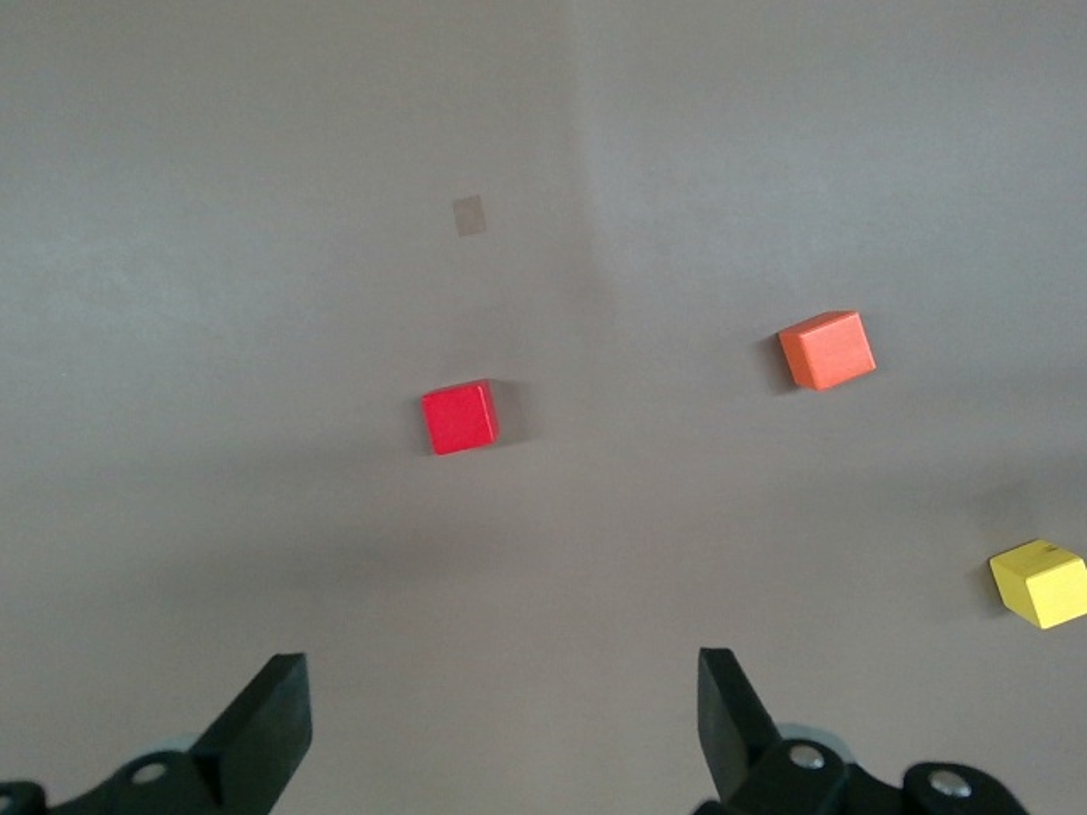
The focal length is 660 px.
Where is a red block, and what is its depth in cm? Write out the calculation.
Position in the image: (462, 420)
Edges: (426, 425), (494, 410)
Size in the image = sqrt((494 - 426)^2 + (425 - 410)^2) = 70 px
Real size ≈ 5.4 cm
Distance = focal length * real size / size in the image = 660 * 5.4 / 70 = 50.9 cm
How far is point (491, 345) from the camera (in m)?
0.55
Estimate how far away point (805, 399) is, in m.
0.56
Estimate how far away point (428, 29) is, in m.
0.52
